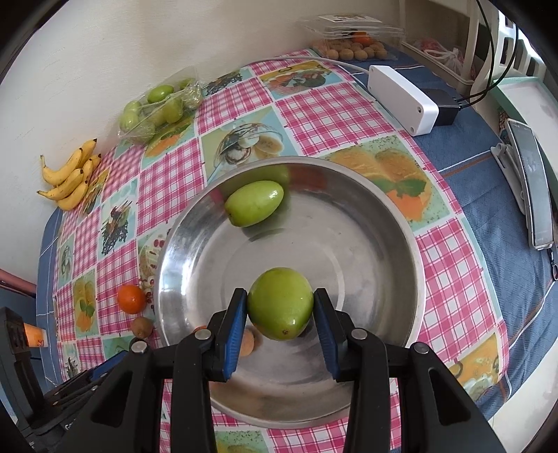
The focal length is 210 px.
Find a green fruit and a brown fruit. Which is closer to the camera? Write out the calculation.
Green fruit: at (279, 298), depth ≈ 10.2 cm
Brown fruit: at (142, 326), depth ≈ 18.9 cm
Compare the depths: 10.2 < 18.9
Closer to the camera: green fruit
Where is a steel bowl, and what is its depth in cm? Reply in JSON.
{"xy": [336, 228], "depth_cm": 19.2}
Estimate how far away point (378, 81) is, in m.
0.207
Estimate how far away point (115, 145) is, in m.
0.392
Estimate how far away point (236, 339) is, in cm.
8.8
